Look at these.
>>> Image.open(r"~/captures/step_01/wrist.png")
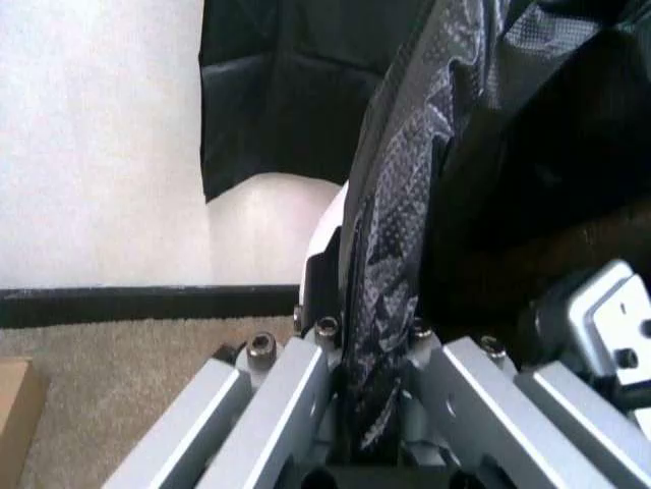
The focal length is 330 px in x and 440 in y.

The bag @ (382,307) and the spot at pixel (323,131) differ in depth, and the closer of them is the bag @ (382,307).
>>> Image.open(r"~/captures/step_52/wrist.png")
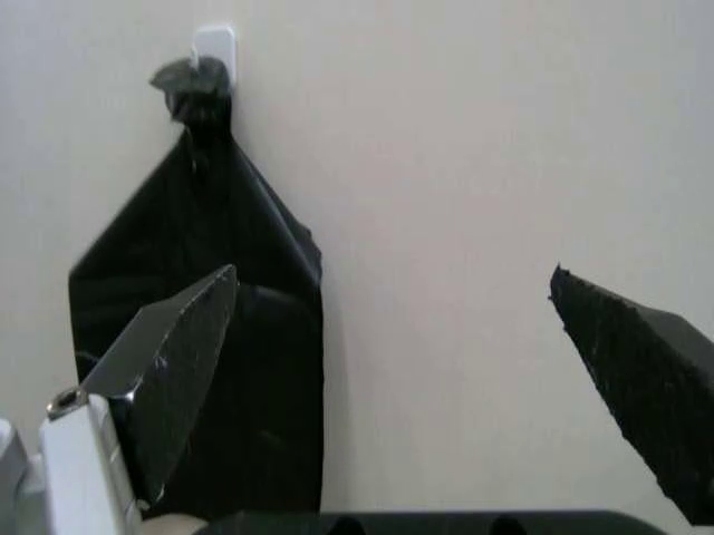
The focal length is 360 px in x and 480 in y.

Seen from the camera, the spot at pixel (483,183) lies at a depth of 34.4 centimetres.
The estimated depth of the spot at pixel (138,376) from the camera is 7.2 centimetres.
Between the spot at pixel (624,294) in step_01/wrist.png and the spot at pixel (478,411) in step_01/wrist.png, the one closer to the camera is the spot at pixel (478,411) in step_01/wrist.png.
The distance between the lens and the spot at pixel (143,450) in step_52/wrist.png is 7.2 centimetres.
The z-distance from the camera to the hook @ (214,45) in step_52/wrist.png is 39.5 centimetres.
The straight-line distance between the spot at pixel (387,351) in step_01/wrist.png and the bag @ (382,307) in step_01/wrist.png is 0.9 centimetres.
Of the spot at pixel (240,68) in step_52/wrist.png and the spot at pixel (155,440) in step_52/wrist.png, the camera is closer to the spot at pixel (155,440) in step_52/wrist.png.
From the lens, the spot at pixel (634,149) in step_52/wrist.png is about 31.1 centimetres away.
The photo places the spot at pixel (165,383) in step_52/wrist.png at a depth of 8.0 centimetres.
